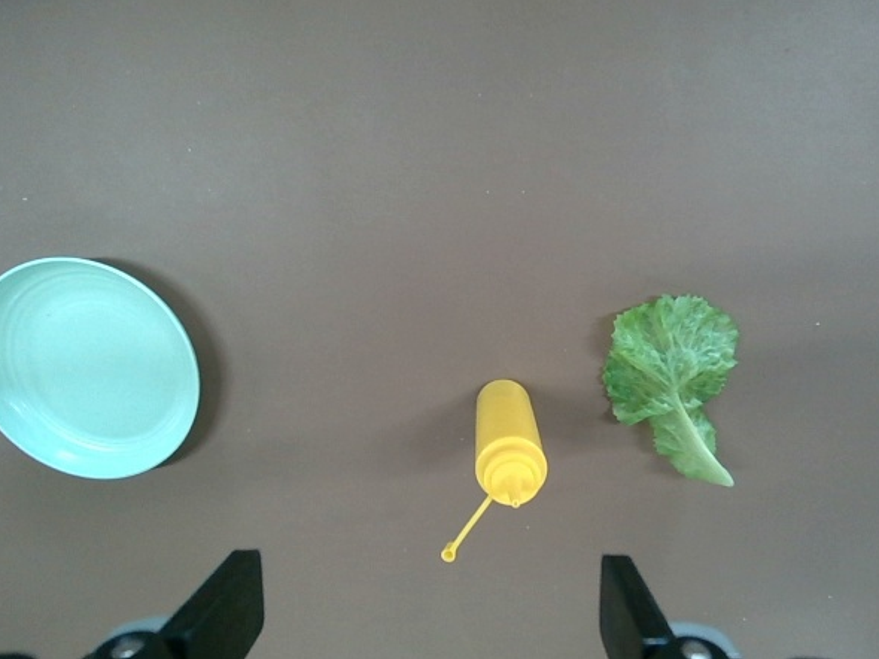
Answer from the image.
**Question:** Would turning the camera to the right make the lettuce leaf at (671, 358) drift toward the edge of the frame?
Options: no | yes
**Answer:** no

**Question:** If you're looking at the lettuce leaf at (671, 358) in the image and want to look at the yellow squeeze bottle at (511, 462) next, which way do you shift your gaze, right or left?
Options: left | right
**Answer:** left

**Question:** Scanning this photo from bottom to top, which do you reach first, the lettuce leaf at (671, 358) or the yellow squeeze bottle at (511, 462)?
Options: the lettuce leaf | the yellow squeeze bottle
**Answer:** the yellow squeeze bottle

